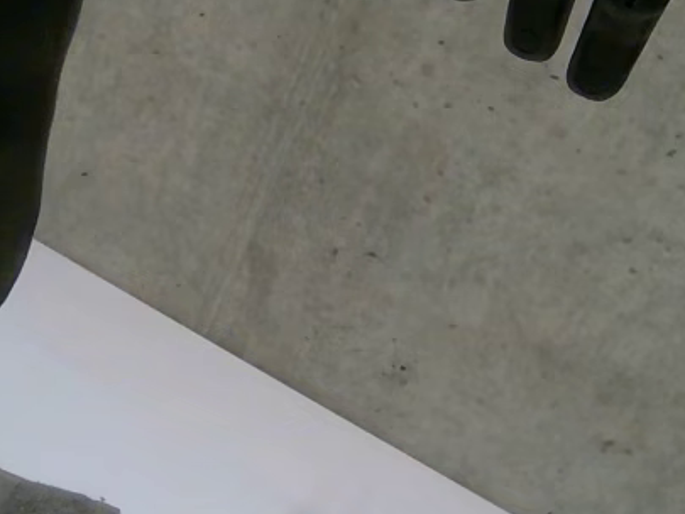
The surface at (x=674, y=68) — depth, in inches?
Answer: 22.5 in
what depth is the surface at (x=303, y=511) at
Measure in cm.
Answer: 53.1 cm
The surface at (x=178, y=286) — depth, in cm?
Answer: 74.1 cm
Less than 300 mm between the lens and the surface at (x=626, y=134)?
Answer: no
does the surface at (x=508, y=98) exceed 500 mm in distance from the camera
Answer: yes
